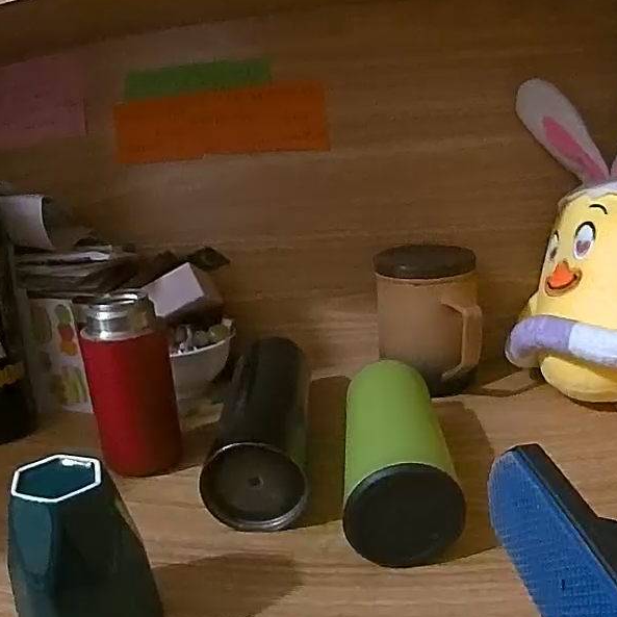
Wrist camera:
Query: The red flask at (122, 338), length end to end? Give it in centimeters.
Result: 13.1 cm
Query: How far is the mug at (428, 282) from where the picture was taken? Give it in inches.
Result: 19.3 in
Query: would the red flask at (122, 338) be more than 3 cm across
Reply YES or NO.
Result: YES
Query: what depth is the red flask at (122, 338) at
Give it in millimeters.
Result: 426 mm
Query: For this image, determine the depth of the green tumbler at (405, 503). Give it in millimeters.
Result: 305 mm
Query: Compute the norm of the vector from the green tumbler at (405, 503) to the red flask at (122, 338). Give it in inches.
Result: 8.4 in
